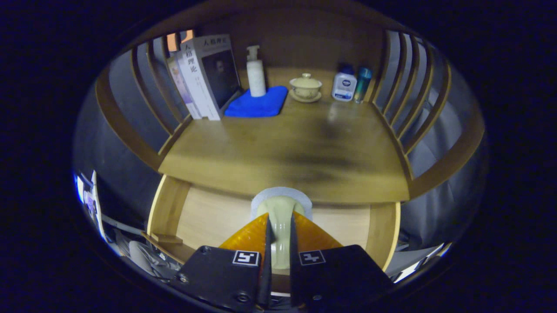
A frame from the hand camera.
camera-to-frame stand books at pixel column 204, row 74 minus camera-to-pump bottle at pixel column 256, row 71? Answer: -9.3 cm
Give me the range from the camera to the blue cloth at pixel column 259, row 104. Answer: 32.3 cm
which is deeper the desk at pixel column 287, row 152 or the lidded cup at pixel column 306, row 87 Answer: the lidded cup
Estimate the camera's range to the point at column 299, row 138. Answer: 27.2 cm
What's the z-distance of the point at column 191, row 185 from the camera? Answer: 33.2 cm
